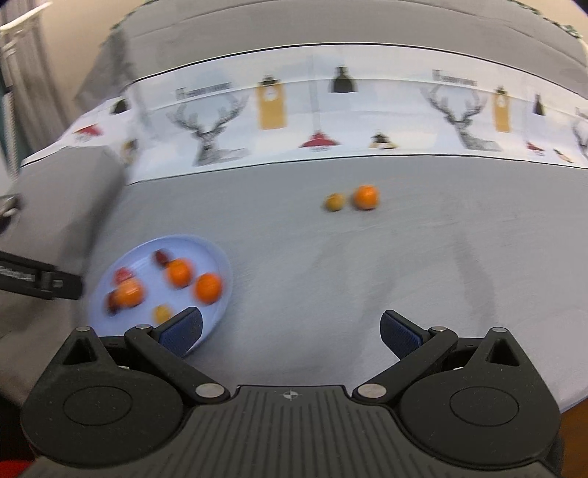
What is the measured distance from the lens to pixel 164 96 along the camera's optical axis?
54.0 cm

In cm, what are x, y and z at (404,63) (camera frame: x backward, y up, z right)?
(-49.3, 42.4, 25.8)

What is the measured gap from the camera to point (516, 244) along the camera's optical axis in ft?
1.028

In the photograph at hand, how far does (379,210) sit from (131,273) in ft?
1.204

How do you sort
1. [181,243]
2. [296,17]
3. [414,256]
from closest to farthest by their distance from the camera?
[414,256] → [181,243] → [296,17]

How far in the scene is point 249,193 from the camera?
462 millimetres

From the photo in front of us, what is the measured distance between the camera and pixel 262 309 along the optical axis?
30.2cm

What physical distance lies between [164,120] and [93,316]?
50.0 centimetres

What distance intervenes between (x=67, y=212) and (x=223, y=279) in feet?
0.958

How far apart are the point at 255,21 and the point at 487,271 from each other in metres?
0.654

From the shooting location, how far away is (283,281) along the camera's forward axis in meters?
0.327

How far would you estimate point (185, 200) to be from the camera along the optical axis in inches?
18.42

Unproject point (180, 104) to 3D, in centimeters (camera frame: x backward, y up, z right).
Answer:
(-55.6, 33.8, -26.7)

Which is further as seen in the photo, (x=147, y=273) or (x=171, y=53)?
(x=171, y=53)

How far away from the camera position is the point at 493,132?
0.531 m

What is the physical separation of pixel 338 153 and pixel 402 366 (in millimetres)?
510

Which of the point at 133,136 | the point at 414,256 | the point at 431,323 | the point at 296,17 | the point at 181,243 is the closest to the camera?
the point at 431,323

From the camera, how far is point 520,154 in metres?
0.485

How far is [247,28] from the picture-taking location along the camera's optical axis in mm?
469

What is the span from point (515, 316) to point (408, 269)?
155 mm

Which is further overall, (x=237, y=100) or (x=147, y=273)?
(x=237, y=100)

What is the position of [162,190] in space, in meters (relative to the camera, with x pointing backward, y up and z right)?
(-0.503, 0.114, -0.261)

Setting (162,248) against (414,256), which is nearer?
(414,256)
